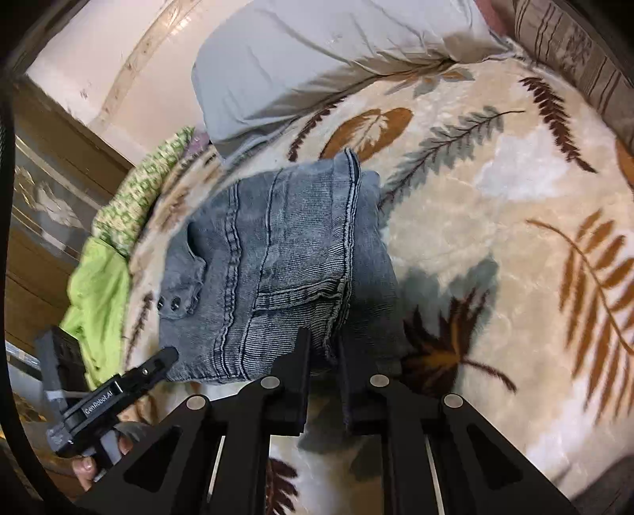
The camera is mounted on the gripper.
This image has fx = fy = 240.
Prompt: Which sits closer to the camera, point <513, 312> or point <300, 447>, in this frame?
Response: point <513, 312>

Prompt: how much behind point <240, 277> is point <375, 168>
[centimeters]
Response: 7 cm

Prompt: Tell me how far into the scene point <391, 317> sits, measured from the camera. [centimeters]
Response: 16 cm

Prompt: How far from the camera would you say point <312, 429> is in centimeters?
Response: 15 cm

